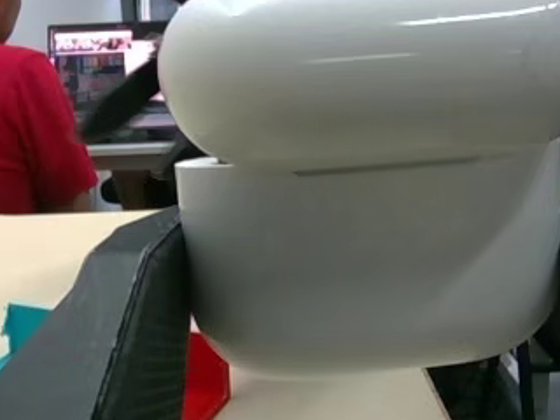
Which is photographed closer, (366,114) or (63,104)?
(366,114)

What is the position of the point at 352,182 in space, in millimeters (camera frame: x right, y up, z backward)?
(9, 3, -84)

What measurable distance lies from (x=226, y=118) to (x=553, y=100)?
0.120ft

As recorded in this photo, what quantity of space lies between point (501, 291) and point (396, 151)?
2.4 centimetres

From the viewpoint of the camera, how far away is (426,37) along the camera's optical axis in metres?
0.073

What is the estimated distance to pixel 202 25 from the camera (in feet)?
0.248

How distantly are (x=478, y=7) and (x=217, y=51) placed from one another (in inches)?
1.14

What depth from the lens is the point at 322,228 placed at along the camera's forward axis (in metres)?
0.086

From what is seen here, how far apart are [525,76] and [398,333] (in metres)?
0.035

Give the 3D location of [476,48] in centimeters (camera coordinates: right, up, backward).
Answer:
(2.1, 1.8, -7.3)

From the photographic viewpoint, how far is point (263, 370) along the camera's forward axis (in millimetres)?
93

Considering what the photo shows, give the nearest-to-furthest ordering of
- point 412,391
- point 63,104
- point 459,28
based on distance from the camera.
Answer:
point 459,28, point 412,391, point 63,104

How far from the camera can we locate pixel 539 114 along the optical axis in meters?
0.076

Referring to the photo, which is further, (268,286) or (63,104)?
(63,104)

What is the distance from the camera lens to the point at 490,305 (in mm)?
87

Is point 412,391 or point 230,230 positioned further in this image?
point 412,391

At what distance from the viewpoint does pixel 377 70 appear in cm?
7.3

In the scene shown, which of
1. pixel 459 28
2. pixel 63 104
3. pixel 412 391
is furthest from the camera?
pixel 63 104

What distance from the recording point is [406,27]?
7.3cm

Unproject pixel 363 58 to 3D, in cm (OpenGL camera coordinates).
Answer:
(0.9, 1.6, -7.3)

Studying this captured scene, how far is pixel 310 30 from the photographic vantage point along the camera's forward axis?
0.074 meters

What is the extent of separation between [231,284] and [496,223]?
1.36 inches

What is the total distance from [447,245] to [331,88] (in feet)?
0.085
